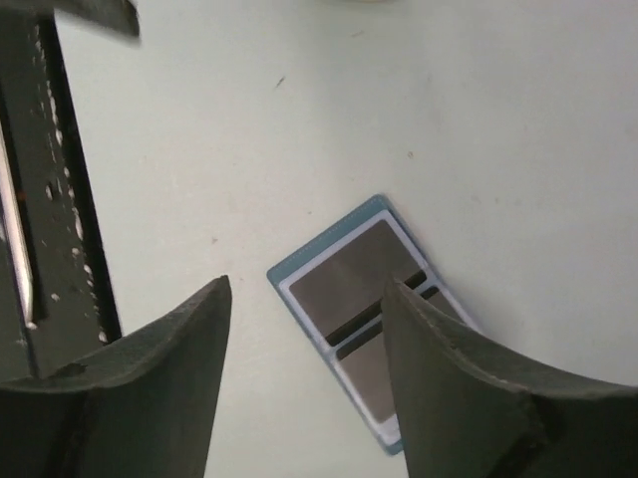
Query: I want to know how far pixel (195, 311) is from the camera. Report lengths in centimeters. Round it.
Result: 11
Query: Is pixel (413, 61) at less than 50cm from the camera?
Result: yes
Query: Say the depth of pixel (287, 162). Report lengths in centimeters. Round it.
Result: 33
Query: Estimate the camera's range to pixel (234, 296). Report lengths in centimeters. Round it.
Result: 32
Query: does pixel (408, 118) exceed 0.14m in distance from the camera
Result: yes
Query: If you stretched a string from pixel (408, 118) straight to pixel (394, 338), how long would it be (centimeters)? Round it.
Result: 24
